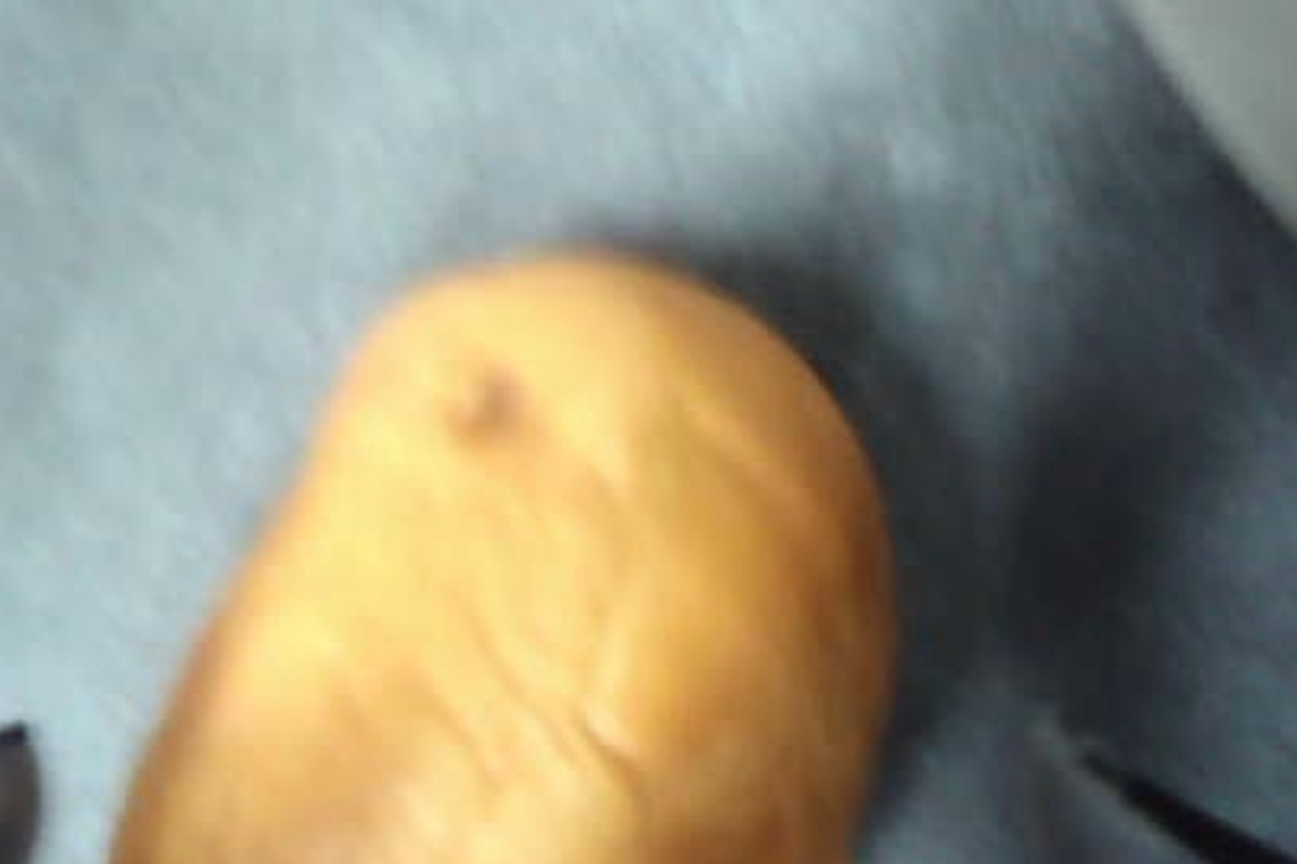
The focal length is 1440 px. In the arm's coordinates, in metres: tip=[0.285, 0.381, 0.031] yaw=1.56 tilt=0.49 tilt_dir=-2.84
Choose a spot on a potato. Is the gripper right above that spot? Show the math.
Potato: pixel (508, 746)
Spot straight below the gripper: (561, 762)
Offset right in the picture ≈ 0.002 m
Offset up in the picture ≈ 0.004 m
Picture right, in the arm's axes = (cos(yaw), sin(yaw)) = (cos(1.56), sin(1.56)) = (0.011, 1.000)
Picture up, in the arm's axes = (-sin(yaw), cos(yaw)) = (-1.000, 0.011)
Move = offset right × picture right + offset up × picture up = 0.002 × (0.011, 1.000) + 0.004 × (-1.000, 0.011) = (-0.004, 0.002) m
Goal = tip + move = (0.285, 0.381) + (-0.004, 0.002) = (0.281, 0.383) m
Distance to move = √((-0.004)² + 0.002²) = 0.004 m
Lined up (within 0.02 m)? 0.004 < 0.02, so yes
